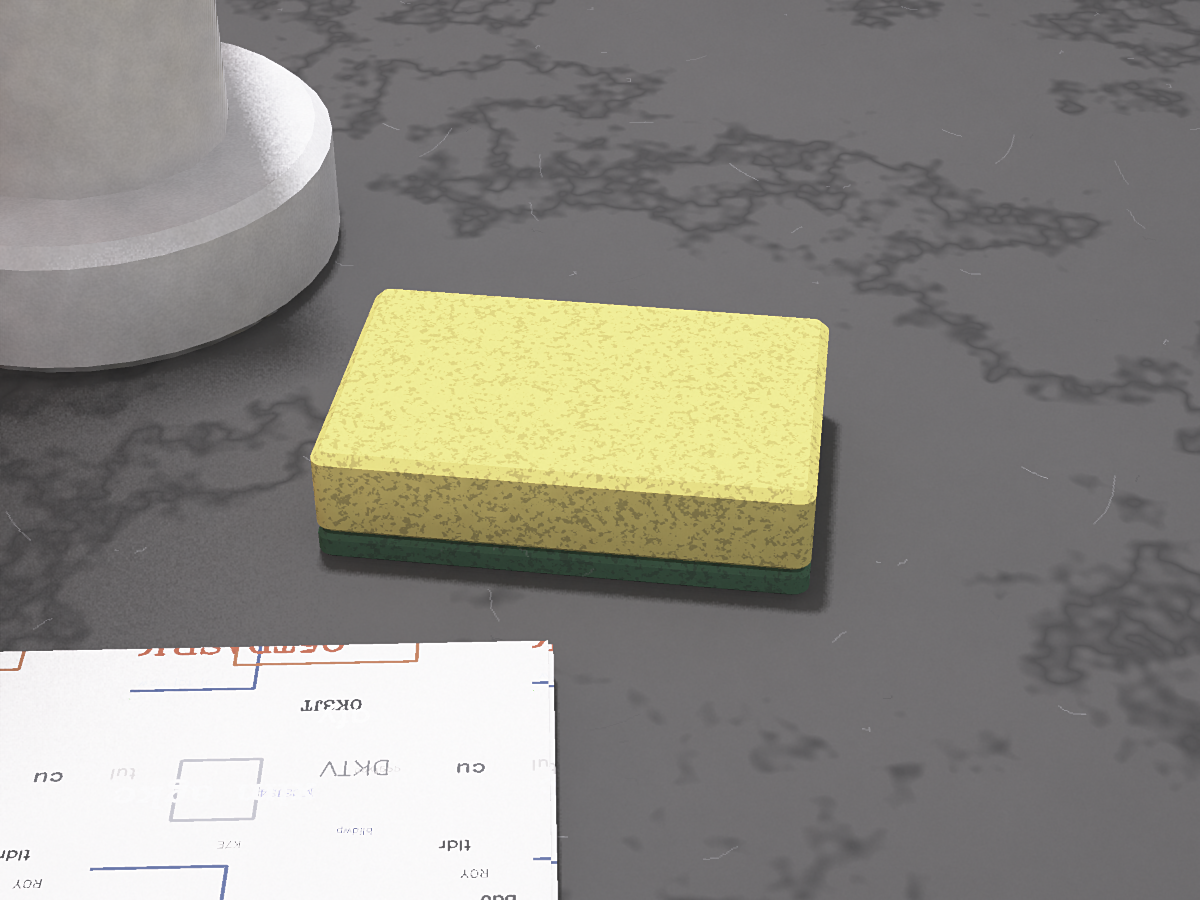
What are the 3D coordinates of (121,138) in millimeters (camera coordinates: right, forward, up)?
(-113, 481, 74)

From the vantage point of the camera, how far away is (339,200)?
0.556m

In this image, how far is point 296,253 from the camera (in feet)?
1.653

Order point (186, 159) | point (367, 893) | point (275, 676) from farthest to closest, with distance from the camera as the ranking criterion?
point (186, 159) > point (275, 676) > point (367, 893)

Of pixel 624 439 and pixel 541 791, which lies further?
pixel 624 439

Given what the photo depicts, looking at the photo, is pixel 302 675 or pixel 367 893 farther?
pixel 302 675

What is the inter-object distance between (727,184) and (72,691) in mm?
253

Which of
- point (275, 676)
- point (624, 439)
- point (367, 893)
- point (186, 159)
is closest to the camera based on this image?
point (367, 893)

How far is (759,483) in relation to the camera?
0.410 metres

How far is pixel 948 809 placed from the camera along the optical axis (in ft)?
1.228

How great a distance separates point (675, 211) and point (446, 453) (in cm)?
15.7

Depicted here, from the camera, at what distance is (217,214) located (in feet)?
1.577

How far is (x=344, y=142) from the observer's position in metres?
0.583

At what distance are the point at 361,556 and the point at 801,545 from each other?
0.306 feet

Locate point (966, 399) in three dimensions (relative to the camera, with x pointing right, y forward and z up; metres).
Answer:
(0.087, 0.480, 0.012)

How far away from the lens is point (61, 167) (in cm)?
48.0

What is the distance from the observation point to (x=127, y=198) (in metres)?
0.486

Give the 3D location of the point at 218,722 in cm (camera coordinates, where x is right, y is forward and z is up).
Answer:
(-7.1, 37.9, -5.1)

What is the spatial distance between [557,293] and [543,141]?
8.2 centimetres

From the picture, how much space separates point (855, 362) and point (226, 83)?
182 millimetres

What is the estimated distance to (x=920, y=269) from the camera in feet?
1.729

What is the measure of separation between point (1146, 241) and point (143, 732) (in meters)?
0.301

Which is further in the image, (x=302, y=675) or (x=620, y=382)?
(x=620, y=382)
